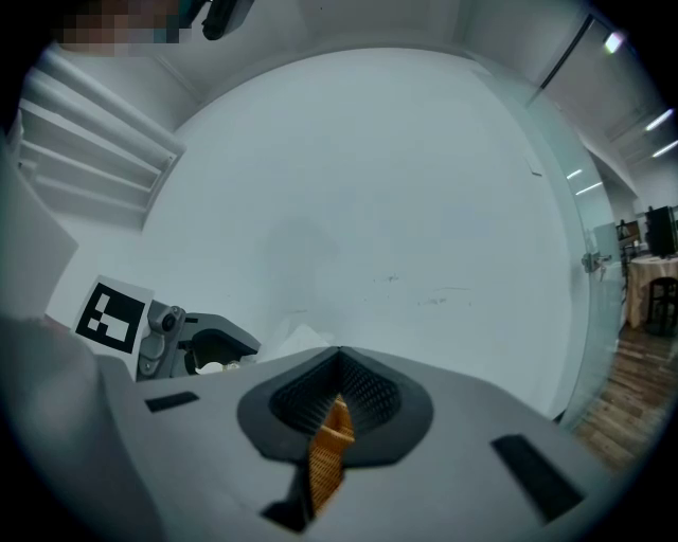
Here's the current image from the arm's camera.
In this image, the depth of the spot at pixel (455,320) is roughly 37.1 centimeters.
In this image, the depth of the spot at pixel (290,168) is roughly 46.0 centimeters.
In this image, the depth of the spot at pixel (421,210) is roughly 39.8 centimeters.
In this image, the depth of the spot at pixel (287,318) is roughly 43.8 centimeters.
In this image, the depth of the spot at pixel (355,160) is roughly 43.0 centimeters.
